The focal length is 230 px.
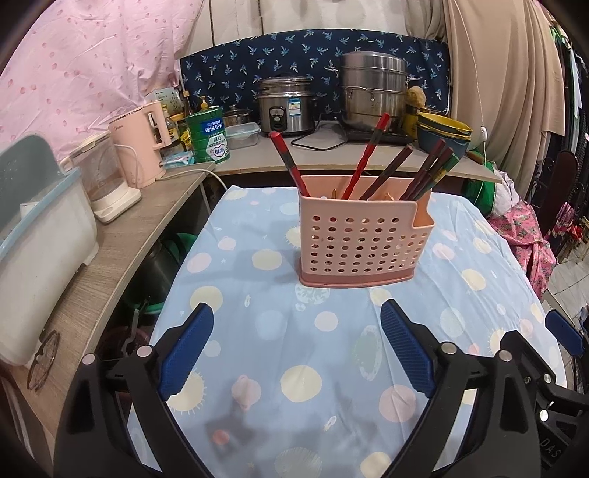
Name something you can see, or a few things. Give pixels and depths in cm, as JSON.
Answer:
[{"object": "tablecloth", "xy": [265, 331], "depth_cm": 27.5}]

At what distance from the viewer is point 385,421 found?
0.565 ft

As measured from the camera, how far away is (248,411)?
0.193 m

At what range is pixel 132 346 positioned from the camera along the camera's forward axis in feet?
1.459

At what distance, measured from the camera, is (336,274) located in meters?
0.312

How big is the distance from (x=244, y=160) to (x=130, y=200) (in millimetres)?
384

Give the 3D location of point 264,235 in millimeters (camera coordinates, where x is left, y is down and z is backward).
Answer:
(56, -5, -416)

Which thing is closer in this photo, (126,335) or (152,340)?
(152,340)

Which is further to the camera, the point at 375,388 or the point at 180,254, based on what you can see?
the point at 180,254

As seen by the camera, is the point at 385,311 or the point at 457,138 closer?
the point at 385,311

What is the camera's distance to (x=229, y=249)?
39.0 cm

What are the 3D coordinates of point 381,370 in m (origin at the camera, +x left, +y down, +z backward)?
(-0.103, 0.157, -0.223)

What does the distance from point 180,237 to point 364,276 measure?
0.661m

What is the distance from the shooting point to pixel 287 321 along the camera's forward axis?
0.933 ft

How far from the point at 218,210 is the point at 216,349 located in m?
0.328

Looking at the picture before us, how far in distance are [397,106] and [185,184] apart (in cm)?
78.3

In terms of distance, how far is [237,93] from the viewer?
100.8cm

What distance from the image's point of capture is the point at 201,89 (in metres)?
0.978
